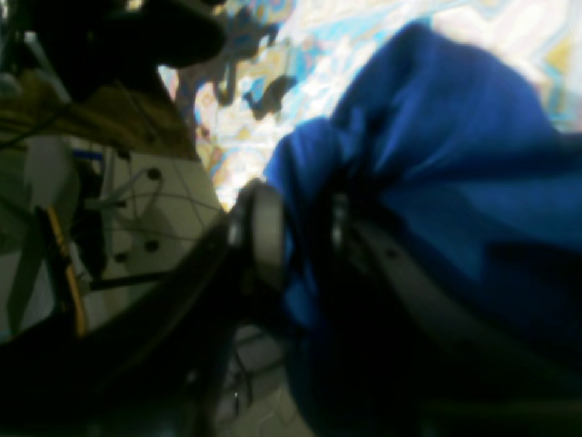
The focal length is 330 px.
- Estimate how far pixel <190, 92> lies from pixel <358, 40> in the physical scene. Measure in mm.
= 196
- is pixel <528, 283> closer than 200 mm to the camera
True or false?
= true
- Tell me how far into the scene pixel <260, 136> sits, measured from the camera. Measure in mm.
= 281
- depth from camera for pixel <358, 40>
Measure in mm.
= 220
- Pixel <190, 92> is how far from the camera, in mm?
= 346
